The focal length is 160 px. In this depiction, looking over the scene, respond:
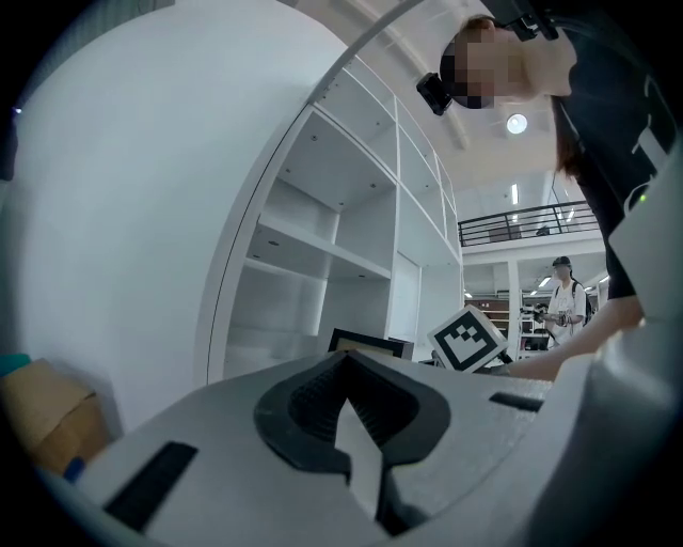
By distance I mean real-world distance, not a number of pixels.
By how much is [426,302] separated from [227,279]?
1006mm

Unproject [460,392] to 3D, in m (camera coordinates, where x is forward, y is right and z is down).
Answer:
(0.051, 0.051, 0.052)

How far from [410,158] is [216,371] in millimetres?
858

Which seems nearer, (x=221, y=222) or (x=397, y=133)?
(x=221, y=222)

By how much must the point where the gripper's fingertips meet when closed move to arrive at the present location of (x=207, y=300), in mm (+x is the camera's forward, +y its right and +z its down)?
(16, -136, -27)

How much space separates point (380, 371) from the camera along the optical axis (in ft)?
0.255

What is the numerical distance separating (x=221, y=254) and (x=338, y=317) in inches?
12.42

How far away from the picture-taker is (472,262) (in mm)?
3589

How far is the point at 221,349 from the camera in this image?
0.420ft

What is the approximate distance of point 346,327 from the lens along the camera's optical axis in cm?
37.4

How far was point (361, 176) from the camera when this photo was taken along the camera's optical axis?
14.15 inches

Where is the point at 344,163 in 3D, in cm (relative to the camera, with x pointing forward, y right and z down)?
(32.9, 0.4, -25.1)

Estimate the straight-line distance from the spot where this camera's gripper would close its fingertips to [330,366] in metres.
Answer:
0.028

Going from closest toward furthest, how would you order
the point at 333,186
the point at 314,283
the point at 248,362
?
the point at 248,362 → the point at 333,186 → the point at 314,283

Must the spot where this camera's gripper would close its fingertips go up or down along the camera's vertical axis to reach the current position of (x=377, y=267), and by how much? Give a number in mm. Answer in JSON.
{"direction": "up", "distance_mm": 63}

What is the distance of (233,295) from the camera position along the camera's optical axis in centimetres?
14.1

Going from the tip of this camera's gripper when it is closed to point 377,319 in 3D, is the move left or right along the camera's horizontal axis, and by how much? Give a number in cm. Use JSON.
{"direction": "right", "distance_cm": 6.2}

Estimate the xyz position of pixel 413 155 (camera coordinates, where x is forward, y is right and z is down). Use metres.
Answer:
(0.560, 0.299, -0.497)

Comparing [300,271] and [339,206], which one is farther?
[339,206]

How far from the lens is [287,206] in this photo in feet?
1.382

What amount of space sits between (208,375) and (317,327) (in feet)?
1.206

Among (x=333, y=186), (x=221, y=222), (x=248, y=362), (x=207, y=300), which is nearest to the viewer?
(x=207, y=300)

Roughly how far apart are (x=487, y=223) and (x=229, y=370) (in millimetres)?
5420

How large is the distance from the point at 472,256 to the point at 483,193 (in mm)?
1887

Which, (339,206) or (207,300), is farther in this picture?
(339,206)

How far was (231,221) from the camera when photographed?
0.143 meters

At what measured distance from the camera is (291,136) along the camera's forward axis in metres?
0.187
